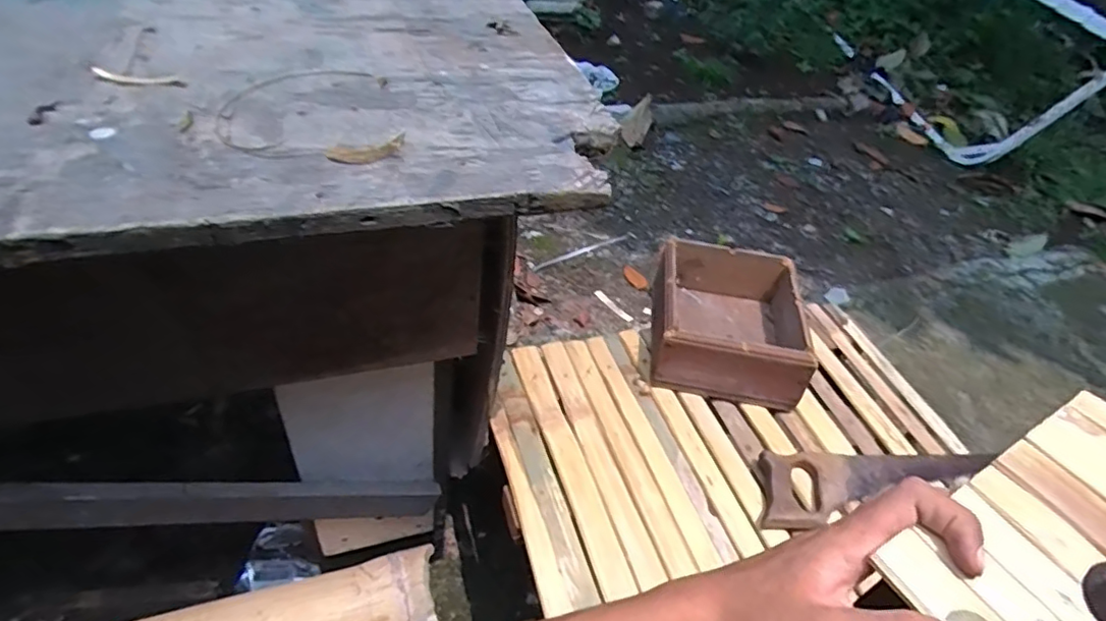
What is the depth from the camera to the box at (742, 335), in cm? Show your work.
Opposite edges: (730, 247), (730, 402)
True size across the view ≈ 23.0 cm
Size in the image = 402 - 247 = 155 px
Focal length ≈ 590 px
Depth = focal length * true size / size in the image = 590 * 23.0 / 155 = 87.5 cm
